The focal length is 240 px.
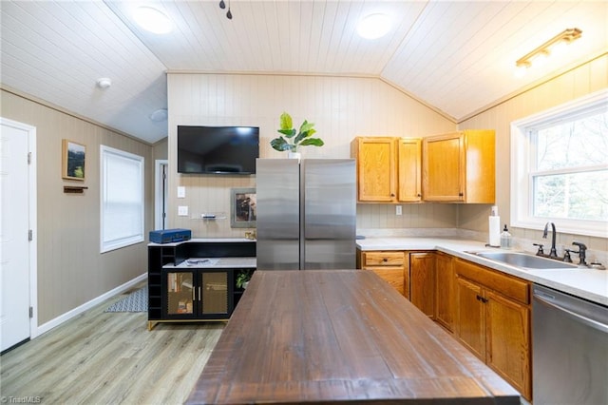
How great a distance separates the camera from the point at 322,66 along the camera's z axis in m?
3.04

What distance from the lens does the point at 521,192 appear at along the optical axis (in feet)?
7.99

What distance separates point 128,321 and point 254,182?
2194 mm

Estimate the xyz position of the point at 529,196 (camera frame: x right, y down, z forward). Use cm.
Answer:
(221, -6, 239)

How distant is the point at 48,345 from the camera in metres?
2.37

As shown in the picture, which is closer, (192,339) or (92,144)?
(192,339)

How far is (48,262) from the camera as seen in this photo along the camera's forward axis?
2674mm

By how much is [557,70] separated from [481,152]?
33.8 inches

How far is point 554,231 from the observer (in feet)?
6.34

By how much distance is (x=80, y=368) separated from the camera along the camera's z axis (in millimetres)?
2068

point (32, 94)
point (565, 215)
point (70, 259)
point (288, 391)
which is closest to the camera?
point (288, 391)

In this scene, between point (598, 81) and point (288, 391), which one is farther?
point (598, 81)

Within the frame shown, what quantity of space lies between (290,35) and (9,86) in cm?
270

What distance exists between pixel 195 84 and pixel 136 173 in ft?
6.79

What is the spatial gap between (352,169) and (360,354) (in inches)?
79.9

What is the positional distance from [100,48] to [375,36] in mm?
2680

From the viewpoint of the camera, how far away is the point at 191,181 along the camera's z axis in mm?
3146

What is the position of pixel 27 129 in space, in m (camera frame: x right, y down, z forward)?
(-2.79, -0.73, 2.46)

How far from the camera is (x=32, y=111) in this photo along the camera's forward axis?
8.27 ft

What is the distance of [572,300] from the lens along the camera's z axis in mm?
1328

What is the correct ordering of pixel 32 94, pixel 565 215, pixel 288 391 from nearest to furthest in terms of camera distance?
pixel 288 391
pixel 565 215
pixel 32 94

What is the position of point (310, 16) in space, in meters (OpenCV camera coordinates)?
(0.06, -1.71, 2.25)

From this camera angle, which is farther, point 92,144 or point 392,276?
point 92,144
